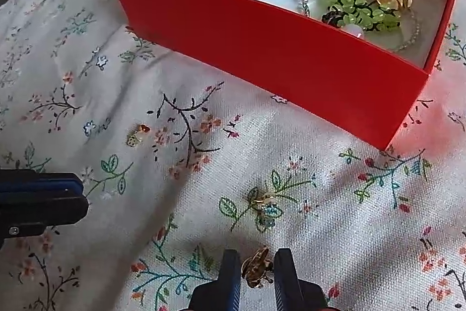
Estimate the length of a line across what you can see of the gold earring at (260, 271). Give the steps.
Real size ≈ 1.3 cm
Edges: (252, 255), (267, 282)
Size in the image = √((267 − 252)² + (282 − 255)²) = 31 px
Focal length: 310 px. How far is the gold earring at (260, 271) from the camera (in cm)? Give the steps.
Depth = focal length × real size / size in the image = 310 × 1.3 / 31 = 13.0 cm
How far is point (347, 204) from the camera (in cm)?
12.8
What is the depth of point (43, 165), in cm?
15.3
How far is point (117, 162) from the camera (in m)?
0.150
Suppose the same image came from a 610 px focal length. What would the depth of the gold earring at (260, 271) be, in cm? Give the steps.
Depth = focal length × real size / size in the image = 610 × 1.3 / 31 = 25.6 cm
